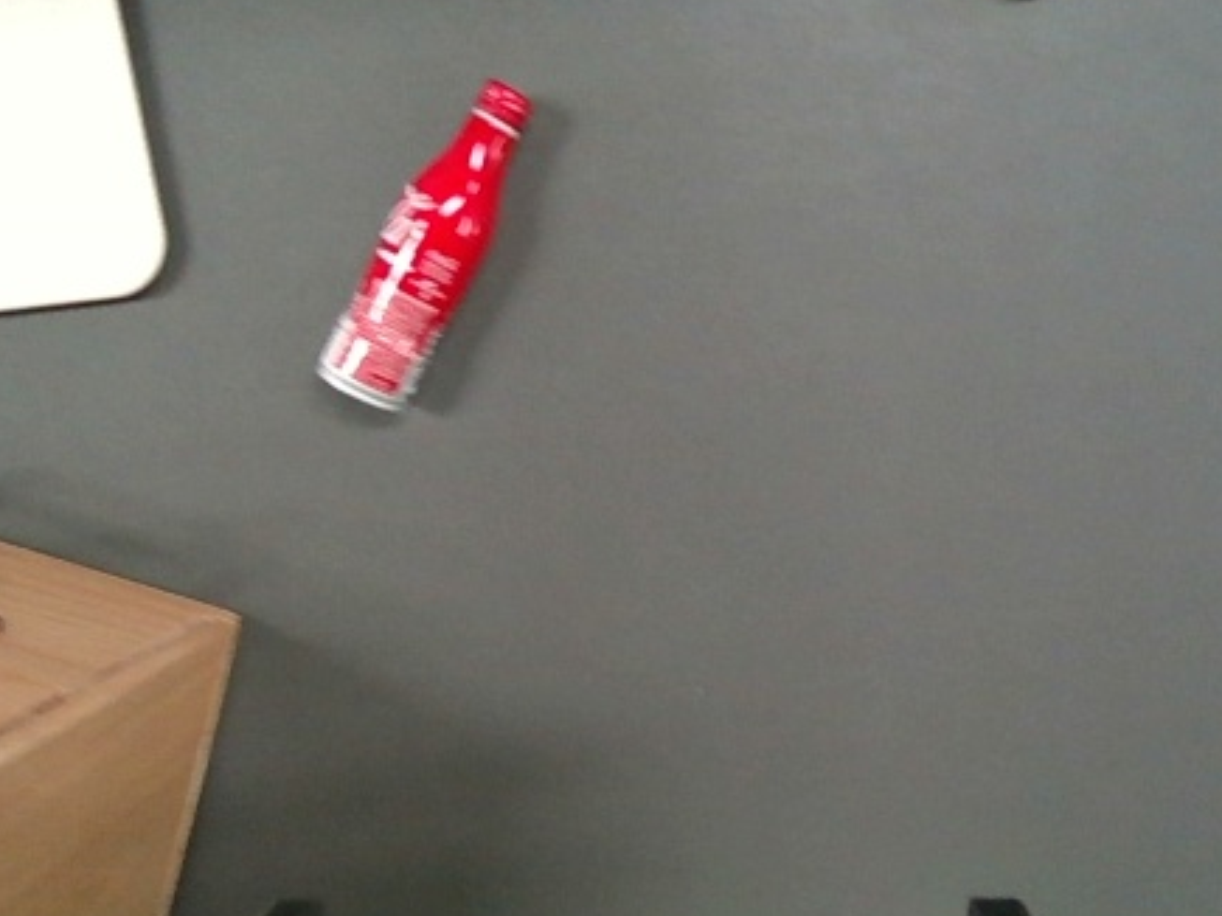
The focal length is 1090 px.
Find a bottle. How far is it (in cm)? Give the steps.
Location: (445, 217)
Edge pixels: (355, 397), (511, 85)
Span in the image = sqrt((511 - 355)^2 + (397 - 85)^2) = 349 px
Actual span: about 19.2 cm
Depth = focal length * actual span / span in the image = 1090 * 19.2 / 349 = 60.0 cm
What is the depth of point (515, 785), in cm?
69.0
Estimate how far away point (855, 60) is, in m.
0.615
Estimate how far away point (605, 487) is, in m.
0.657
